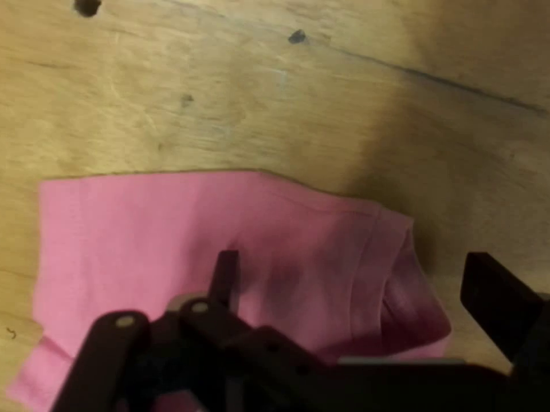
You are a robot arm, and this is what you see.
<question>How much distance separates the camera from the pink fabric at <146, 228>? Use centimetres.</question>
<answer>16.9 cm</answer>
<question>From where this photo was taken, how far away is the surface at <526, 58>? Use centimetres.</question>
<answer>15.2 cm</answer>
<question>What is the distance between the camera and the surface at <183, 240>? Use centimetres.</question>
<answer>16.8 cm</answer>
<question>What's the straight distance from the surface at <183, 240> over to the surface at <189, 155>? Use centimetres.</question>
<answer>3.4 cm</answer>
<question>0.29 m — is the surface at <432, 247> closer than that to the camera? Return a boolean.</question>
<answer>true</answer>
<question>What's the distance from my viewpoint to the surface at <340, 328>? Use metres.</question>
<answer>0.168 m</answer>
